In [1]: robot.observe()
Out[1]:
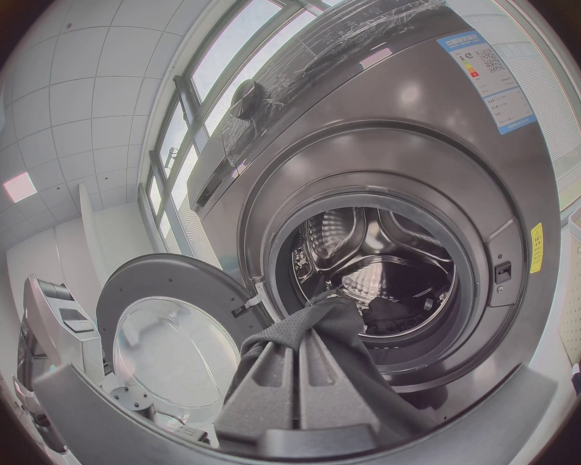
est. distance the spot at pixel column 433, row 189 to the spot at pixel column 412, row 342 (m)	0.267
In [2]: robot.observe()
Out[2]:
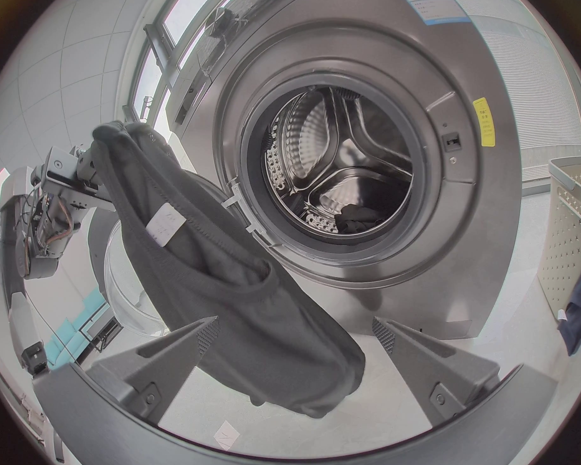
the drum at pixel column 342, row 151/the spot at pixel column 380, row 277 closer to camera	spot at pixel column 380, row 277
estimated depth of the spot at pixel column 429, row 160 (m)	0.152
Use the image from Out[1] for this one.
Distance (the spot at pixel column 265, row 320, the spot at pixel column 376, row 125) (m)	0.369
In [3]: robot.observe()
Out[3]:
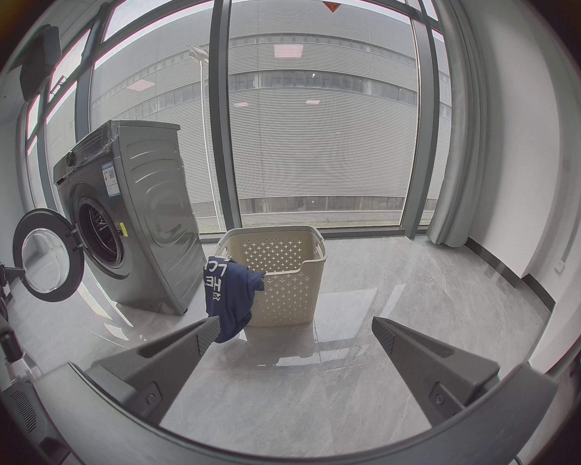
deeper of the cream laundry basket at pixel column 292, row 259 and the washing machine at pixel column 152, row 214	cream laundry basket
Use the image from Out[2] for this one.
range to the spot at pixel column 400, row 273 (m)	0.258
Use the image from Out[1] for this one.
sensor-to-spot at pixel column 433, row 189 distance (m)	0.128
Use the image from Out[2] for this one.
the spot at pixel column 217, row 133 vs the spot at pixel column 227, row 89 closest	spot at pixel column 227, row 89
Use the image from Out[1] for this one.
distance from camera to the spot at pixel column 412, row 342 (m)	0.216
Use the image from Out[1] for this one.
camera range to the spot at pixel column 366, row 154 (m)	0.154
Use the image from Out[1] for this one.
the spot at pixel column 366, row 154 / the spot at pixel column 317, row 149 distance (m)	0.057
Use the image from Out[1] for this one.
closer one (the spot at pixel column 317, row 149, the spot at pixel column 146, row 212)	spot at pixel column 317, row 149
